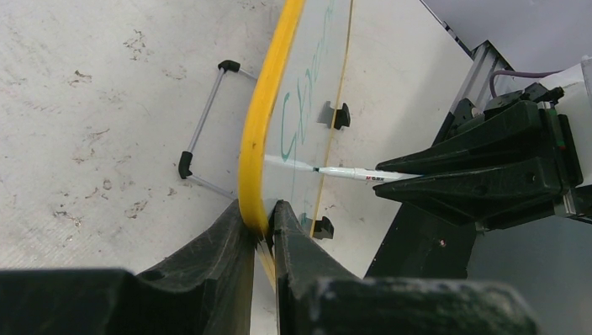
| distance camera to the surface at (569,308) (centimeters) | 60 |
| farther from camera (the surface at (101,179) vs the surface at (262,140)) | surface at (101,179) |
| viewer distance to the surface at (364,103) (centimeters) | 51 |
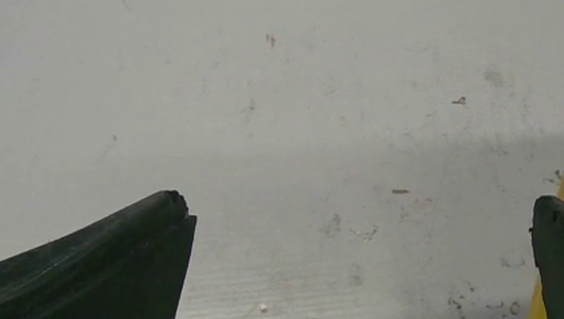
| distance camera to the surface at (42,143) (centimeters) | 43 |
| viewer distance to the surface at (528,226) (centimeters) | 40 |
